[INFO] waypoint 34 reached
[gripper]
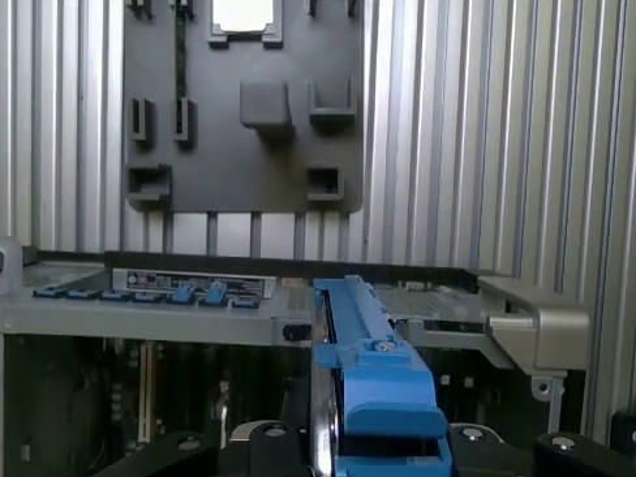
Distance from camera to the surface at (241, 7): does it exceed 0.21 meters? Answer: Yes
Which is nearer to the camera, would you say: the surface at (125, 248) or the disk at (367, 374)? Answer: disk at (367, 374)
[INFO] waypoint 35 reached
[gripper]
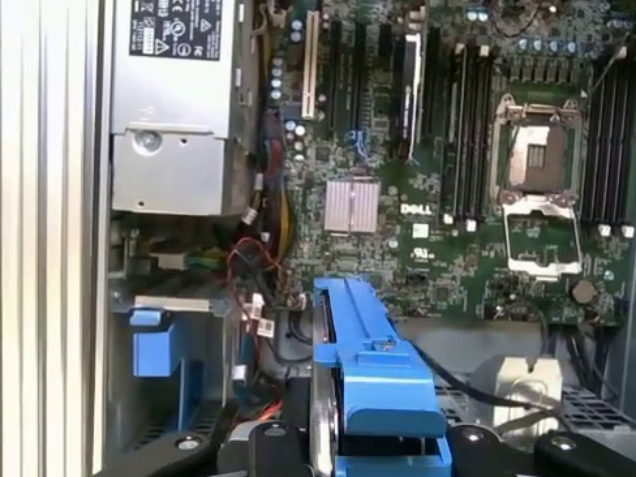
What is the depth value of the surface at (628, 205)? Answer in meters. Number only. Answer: 0.442
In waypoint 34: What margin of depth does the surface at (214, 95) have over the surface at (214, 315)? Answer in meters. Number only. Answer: 0.151
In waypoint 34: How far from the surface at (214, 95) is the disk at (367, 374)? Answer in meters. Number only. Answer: 0.384
